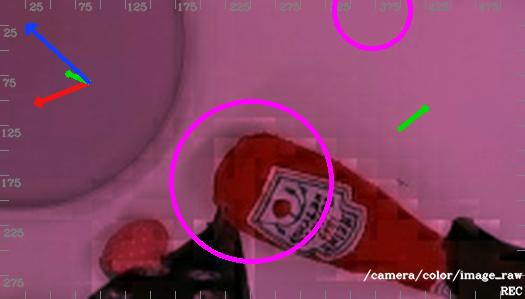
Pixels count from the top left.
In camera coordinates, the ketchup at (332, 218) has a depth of 0.53 metres.
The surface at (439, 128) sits 0.59 metres from the camera.
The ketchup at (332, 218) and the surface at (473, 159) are 0.13 metres apart.
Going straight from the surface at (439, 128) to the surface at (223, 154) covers 0.16 metres.
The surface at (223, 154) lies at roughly 0.57 metres from the camera.
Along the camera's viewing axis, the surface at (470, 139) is 0.59 metres out.
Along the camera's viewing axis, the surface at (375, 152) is 0.59 metres out.
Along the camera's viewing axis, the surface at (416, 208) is 0.59 metres out.
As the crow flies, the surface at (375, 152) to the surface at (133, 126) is 0.18 metres.
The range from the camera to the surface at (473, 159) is 0.60 metres.
